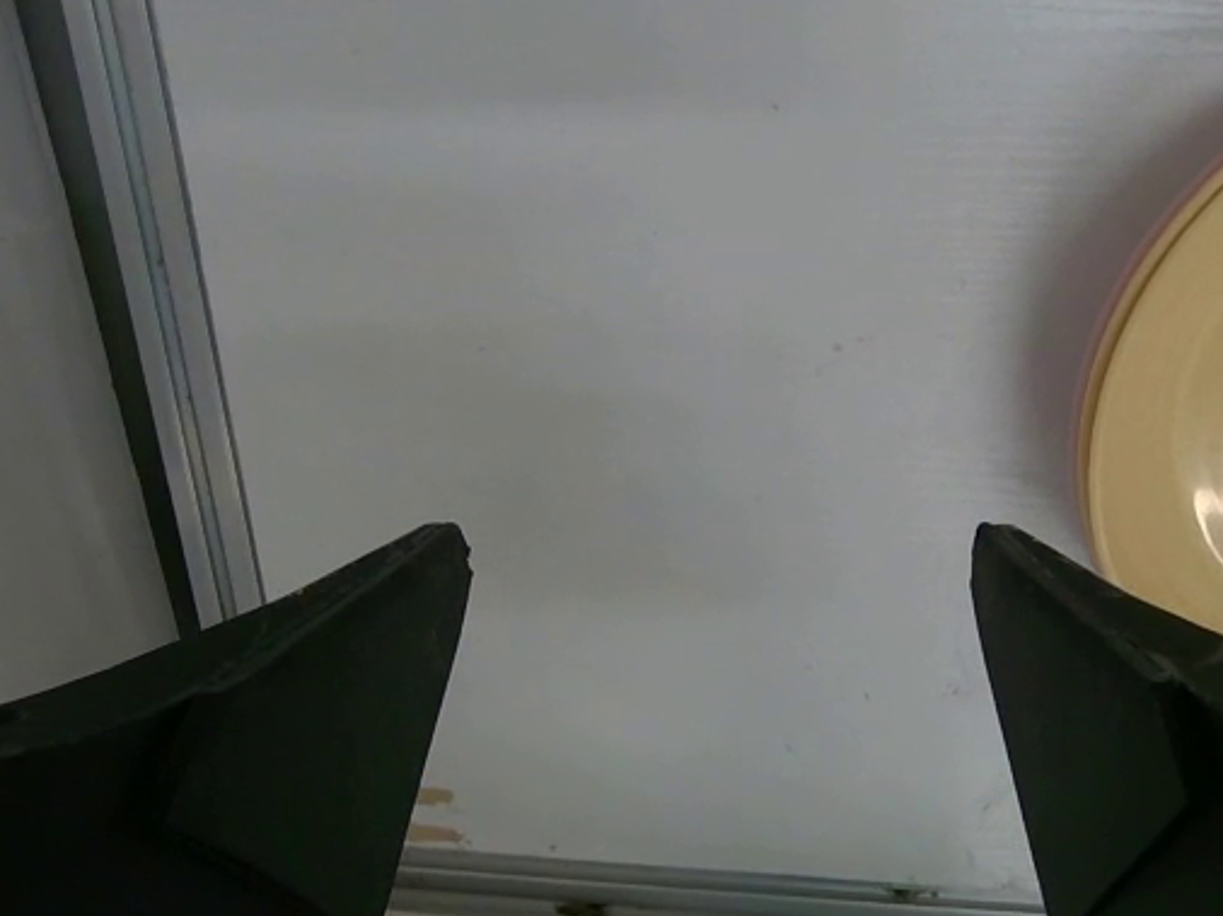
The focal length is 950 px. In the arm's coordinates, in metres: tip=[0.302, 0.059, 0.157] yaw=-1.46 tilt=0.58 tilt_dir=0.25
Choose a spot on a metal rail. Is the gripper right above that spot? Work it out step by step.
Metal rail: at (138, 281)
Where the gripper would land: (773, 345)
Gap right in the picture ≈ -0.226 m
Gap up in the picture ≈ 0.014 m
Picture right, in the arm's axes = (cos(yaw), sin(yaw)) = (cos(-1.46), sin(-1.46)) = (0.111, -0.994)
Picture up, in the arm's axes = (-sin(yaw), cos(yaw)) = (0.994, 0.111)
Move = gap right × picture right + gap up × picture up = -0.226 × (0.111, -0.994) + 0.014 × (0.994, 0.111) = (-0.011, 0.226) m
New position = tip + move = (0.302, 0.059) + (-0.011, 0.226) = (0.291, 0.285) m
Length of the move = √((-0.011)² + 0.226²) = 0.226 m
Lined up (within 0.02 m)? 0.226 ≥ 0.02, so no
